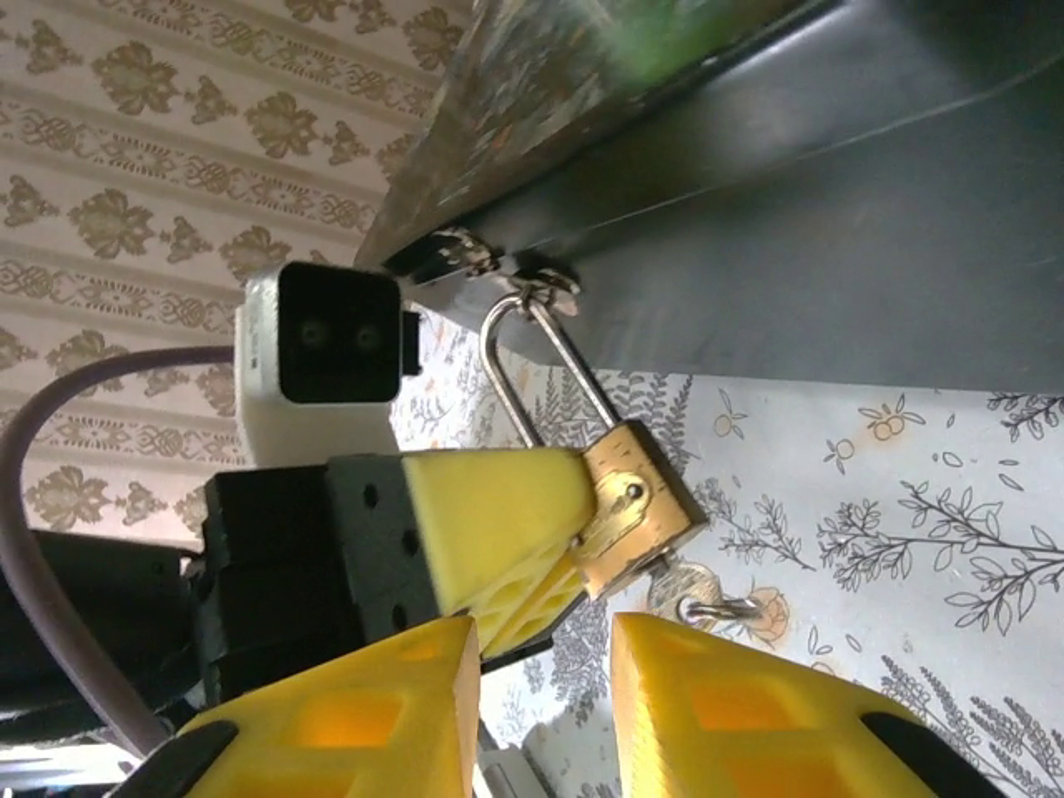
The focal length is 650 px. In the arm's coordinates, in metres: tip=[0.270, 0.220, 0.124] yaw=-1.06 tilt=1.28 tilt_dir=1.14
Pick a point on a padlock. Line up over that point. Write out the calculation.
Padlock: pixel (649, 514)
Where the gripper would land: (1008, 658)
Offset right in the picture ≈ -0.012 m
Offset up in the picture ≈ 0.026 m
Picture right, in the arm's axes = (cos(yaw), sin(yaw)) = (cos(-1.06), sin(-1.06)) = (0.489, -0.872)
Picture up, in the arm's axes = (-sin(yaw), cos(yaw)) = (0.872, 0.489)
Move = offset right × picture right + offset up × picture up = -0.012 × (0.489, -0.872) + 0.026 × (0.872, 0.489) = (0.017, 0.023) m
Target = tip + move = (0.270, 0.220) + (0.017, 0.023) = (0.287, 0.243) m
Distance to move = √(0.017² + 0.023²) = 0.029 m
Lined up before the move (within 0.02 m)? 0.029 ≥ 0.02, so no
